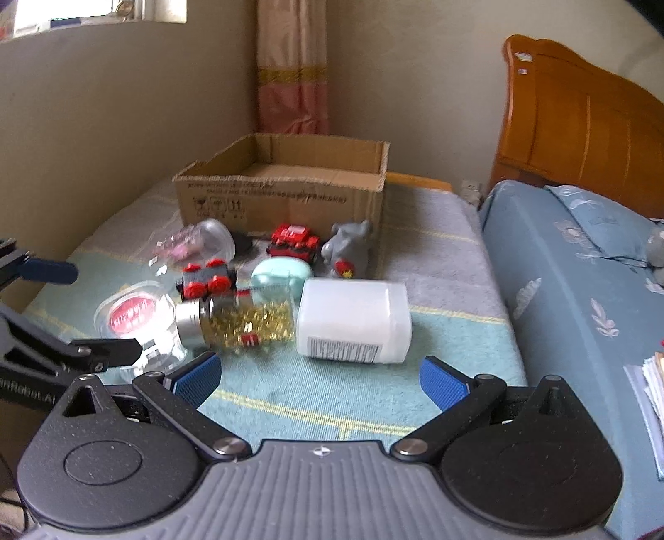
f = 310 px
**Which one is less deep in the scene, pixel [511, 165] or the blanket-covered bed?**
blanket-covered bed

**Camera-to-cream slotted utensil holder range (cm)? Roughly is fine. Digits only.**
Not visible.

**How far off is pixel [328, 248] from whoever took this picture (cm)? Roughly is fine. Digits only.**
29

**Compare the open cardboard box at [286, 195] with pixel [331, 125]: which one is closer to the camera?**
open cardboard box at [286, 195]

